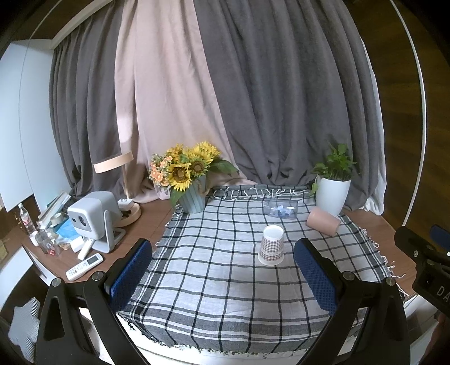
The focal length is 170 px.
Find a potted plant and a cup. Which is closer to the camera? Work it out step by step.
Potted plant: at (332, 184), depth: about 52.1 cm
Cup: at (270, 255), depth: about 41.5 cm
Depths: 41.5 < 52.1
Closer to the camera: cup
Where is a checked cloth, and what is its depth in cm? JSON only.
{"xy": [205, 292], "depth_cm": 36.4}
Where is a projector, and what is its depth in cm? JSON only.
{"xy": [92, 216], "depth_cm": 43.0}
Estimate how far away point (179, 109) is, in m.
0.663
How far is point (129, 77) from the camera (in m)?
0.592
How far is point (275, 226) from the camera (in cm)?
43.2
